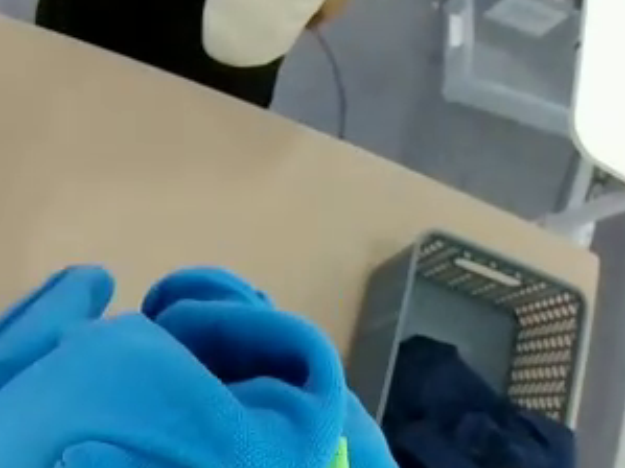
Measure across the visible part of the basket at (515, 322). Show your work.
True size: about 25.3 cm
Edge pixels: (356, 326), (584, 328)
Size in pixels = sqrt((584 - 356)^2 + (328 - 326)^2) = 228 px
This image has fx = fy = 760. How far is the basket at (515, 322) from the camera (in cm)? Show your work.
Depth = focal length * true size / size in pixels = 760 * 25.3 / 228 = 84.3 cm
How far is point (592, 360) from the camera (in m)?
2.071
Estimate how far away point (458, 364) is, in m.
0.803
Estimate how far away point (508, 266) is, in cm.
78.3
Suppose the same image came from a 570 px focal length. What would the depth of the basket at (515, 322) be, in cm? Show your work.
Depth = focal length * true size / size in pixels = 570 * 25.3 / 228 = 63.2 cm
